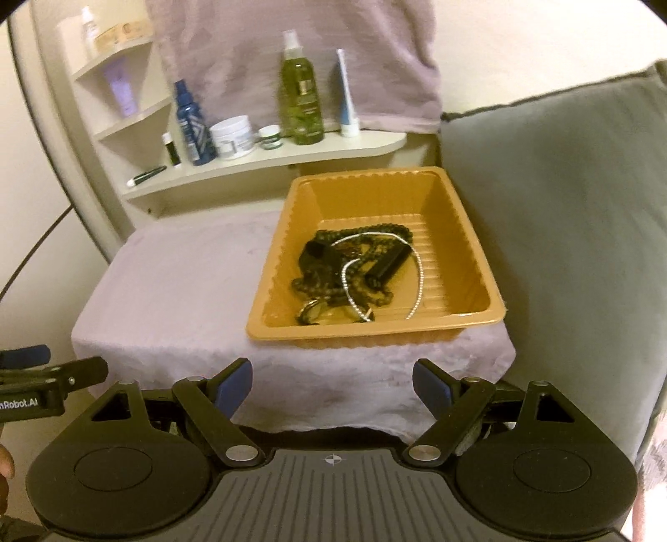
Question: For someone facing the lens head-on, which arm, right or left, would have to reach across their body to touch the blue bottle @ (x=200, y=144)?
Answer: Left

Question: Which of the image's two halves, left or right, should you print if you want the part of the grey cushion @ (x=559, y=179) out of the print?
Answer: Left

